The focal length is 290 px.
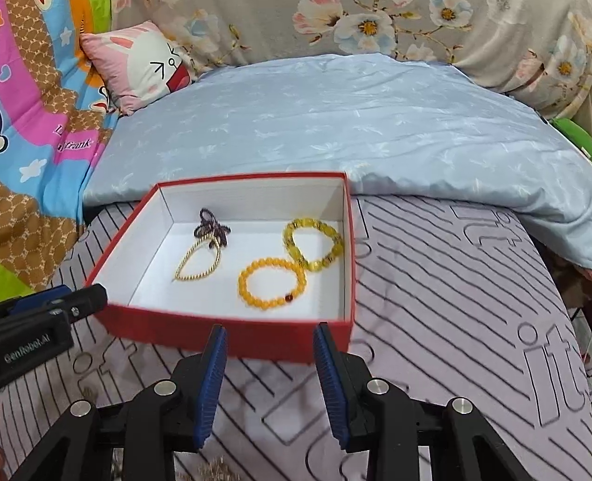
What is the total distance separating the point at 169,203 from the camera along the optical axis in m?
0.35

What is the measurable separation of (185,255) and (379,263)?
8.35 inches

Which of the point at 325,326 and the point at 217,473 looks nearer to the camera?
the point at 325,326

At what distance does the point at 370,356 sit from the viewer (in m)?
0.21

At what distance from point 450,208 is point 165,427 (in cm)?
38.5

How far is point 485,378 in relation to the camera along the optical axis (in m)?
0.18

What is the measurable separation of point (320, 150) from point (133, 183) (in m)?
0.29

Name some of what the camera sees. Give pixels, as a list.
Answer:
- small gold chain [217, 473]

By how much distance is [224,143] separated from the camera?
1.478 ft

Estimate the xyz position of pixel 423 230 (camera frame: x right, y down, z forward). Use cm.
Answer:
(15.0, -1.4, 31.7)

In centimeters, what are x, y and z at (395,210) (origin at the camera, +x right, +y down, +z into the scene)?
(12.4, -3.9, 34.5)

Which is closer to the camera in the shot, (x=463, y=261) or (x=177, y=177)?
(x=463, y=261)

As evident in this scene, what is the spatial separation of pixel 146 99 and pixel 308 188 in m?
0.76

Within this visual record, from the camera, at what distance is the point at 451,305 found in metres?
0.24

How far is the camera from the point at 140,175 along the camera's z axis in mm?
405

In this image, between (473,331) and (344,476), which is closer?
(344,476)

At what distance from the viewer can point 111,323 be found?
21.5 cm

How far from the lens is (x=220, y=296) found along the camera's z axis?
270mm
